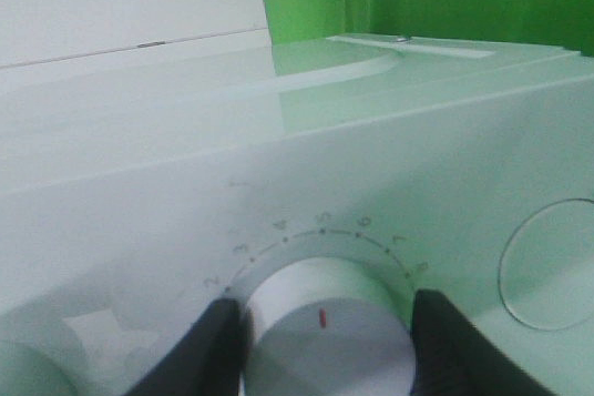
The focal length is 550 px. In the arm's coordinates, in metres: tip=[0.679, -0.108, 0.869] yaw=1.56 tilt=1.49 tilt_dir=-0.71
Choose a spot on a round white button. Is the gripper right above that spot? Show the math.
Round white button: pixel (564, 262)
Where the gripper would land: (318, 338)
Error right in the image ≈ -0.012 m (measured parallel to the ground, though from here the point appears right of the landing spot)
Error up in the image ≈ -0.007 m (measured parallel to the ground, though from here the point appears above the landing spot)
Image right, in the arm's axes = (cos(yaw), sin(yaw)) = (cos(1.56), sin(1.56)) = (0.011, 1.000)
Image up, in the arm's axes = (-sin(yaw), cos(yaw)) = (-1.000, 0.011)
Move = error right × image right + error up × image up = -0.012 × (0.011, 1.000) + (-0.007) × (-1.000, 0.011) = (0.007, -0.012) m
Target = tip + move = (0.679, -0.108) + (0.007, -0.012) = (0.686, -0.120) m
Distance to move = √(0.007² + (-0.012)²) = 0.014 m
Lined up (within 0.02 m)? 0.014 < 0.02, so yes
